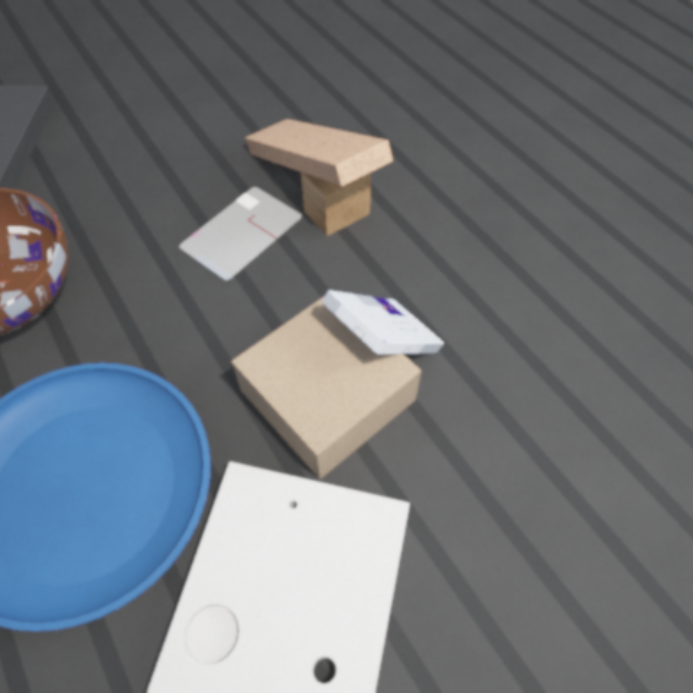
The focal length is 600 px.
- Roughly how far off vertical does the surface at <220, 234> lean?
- Approx. 90°
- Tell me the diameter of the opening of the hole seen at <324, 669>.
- Approx. 0.5 inches
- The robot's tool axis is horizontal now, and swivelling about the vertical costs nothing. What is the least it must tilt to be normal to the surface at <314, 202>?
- Approx. 0°
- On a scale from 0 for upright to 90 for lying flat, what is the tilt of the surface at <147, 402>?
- Approx. 69°
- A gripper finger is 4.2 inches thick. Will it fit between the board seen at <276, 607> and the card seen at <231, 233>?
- Yes
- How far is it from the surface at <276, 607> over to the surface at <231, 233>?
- Approx. 11.1 inches
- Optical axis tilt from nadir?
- Approx. 32°
